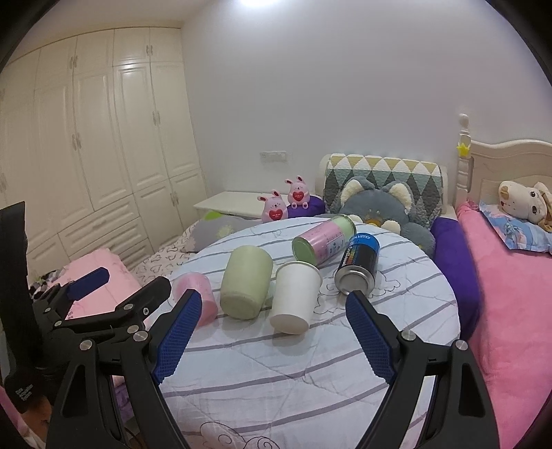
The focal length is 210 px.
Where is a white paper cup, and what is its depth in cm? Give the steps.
Pixel: (295, 295)
Edge pixels: (274, 294), (317, 301)
Size in pixels = sqrt((317 - 274)^2 + (301 - 294)^2) = 44 px
True size: about 5.8 cm
Distance from the camera = focal length * true size / size in pixels = 210 * 5.8 / 44 = 27.7 cm
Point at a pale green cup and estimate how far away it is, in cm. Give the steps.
Pixel: (245, 282)
Edge pixels: (222, 277), (269, 288)
Size in pixels = sqrt((269 - 222)^2 + (288 - 277)^2) = 48 px
True size: about 7.1 cm
Distance from the camera = focal length * true size / size in pixels = 210 * 7.1 / 48 = 31.1 cm
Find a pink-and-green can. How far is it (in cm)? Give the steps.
Pixel: (324, 240)
Edge pixels: (316, 226), (333, 256)
Size in pixels = sqrt((333 - 316)^2 + (256 - 226)^2) = 34 px
True size: about 6.5 cm
Distance from the camera = focal length * true size / size in pixels = 210 * 6.5 / 34 = 40.1 cm
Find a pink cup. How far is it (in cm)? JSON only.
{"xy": [206, 295], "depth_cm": 29.6}
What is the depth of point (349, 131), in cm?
107.9
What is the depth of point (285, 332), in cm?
26.7
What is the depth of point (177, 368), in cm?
22.5
